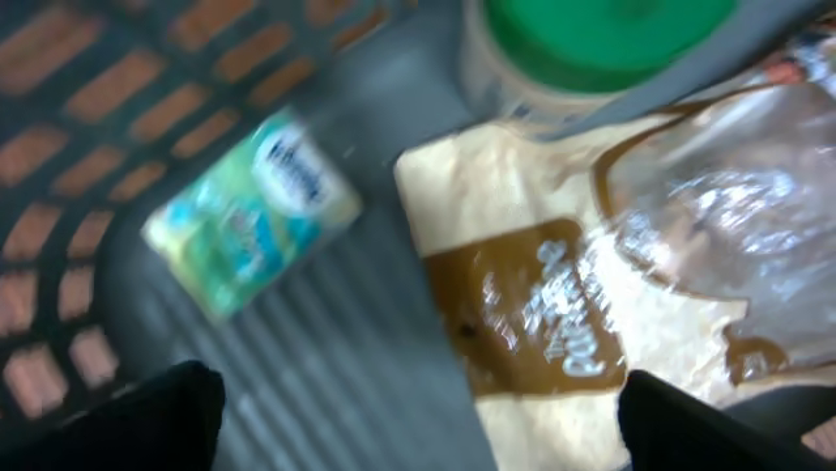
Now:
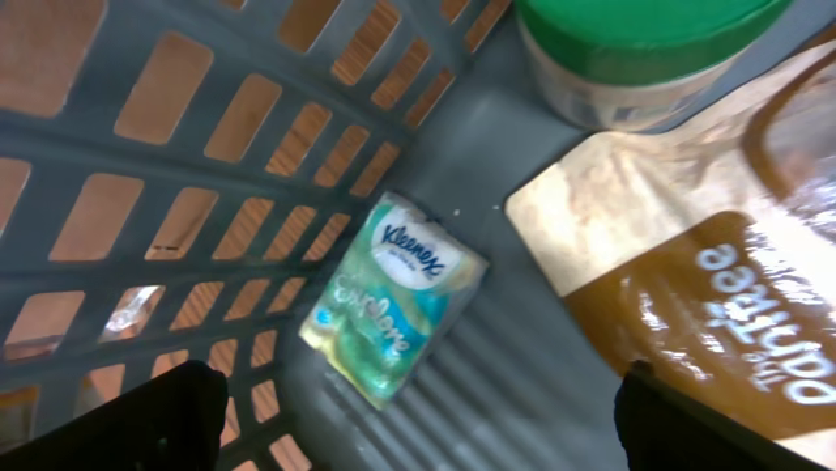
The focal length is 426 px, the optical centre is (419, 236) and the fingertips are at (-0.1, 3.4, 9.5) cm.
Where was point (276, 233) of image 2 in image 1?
[152, 106]
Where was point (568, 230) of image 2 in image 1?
[444, 199]
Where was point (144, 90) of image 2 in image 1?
out of view
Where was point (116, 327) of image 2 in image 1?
out of view
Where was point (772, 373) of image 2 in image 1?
[558, 350]
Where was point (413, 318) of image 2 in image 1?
[279, 240]
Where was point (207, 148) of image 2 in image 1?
out of view
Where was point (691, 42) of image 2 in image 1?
[592, 69]
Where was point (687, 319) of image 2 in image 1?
[515, 298]
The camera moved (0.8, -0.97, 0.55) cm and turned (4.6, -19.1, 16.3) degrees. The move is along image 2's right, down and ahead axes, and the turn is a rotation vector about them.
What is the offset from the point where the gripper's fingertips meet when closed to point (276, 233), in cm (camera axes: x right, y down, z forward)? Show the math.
Same point in image 1: (152, 106)
Lens distortion: small, but there's too little parallax to triangulate reliably
Estimated depth ≈ 15.3 cm
Right of the camera = (x − centre x) × depth ÷ focal length = (276 − 419) × 15.3 ÷ 426 = -5.1 cm
Down from the camera = (y − centre y) × depth ÷ focal length = (233 − 236) × 15.3 ÷ 426 = -0.1 cm
Offset = (right, down, depth) − fingertips = (-5.1, -0.1, 15.3) − (-0.1, 3.4, 9.5) = (-5.0, -3.5, 5.8) cm
Between the fingers? no
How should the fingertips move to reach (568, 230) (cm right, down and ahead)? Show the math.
Same point in image 1: (444, 199)
Lens distortion: small
Without the rotation = (444, 199) rotated by (-4.6, 19.1, -16.3) degrees = (585, 205)
Parallax in y = 205 − 230 = -25 px
Pixels from centre = 205 − 236 = -31 px
Depth = (focal length × move down − pixels from centre × move ahead) ÷ parallax = (426 × (-0.97) − (-31) × 0.55) ÷ (-25) = (-413.22 − (-17.05)) ÷ (-25) = -396.17 ÷ (-25) = 15.8 cm
Right of the camera = (x − centre x) × depth ÷ focal length = (568 − 419) × 15.8 ÷ 426 = 5.5 cm
Down from the camera = (y − centre y) × depth ÷ focal length = (230 − 236) × 15.8 ÷ 426 = -0.2 cm
Offset = (right, down, depth) − fingertips = (5.5, -0.2, 15.8) − (-0.1, 3.4, 9.5) = (5.6, -3.6, 6.3) cm
Between the fingers? no
